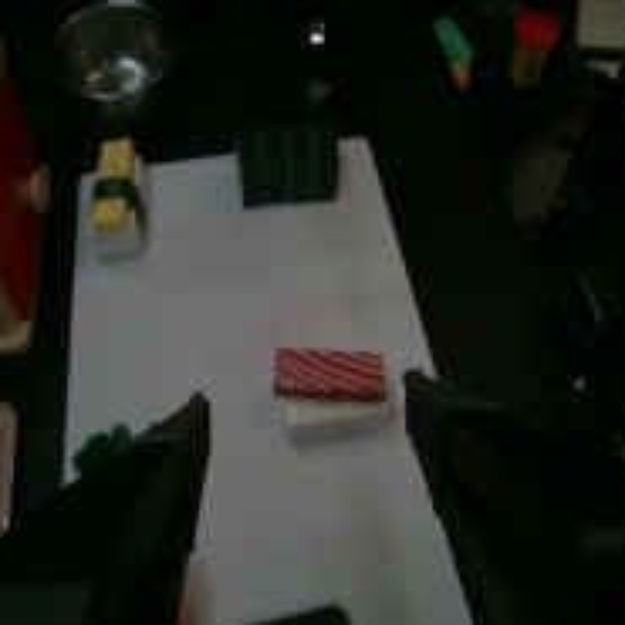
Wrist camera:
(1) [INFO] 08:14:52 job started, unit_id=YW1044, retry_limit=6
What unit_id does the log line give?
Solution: The unit_id in the log line is YW1044.
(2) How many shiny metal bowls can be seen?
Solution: Just one
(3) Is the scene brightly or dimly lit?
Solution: Dimly lit
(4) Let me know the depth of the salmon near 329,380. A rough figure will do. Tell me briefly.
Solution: I'd say 35 cm.
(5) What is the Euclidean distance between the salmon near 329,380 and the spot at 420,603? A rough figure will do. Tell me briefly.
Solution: That's roughly 12 cm.
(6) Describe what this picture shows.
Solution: A gripper's dark jaws reach over a white board holding toy sushi pieces, with a metal bowl and other items on the dark surface around it.
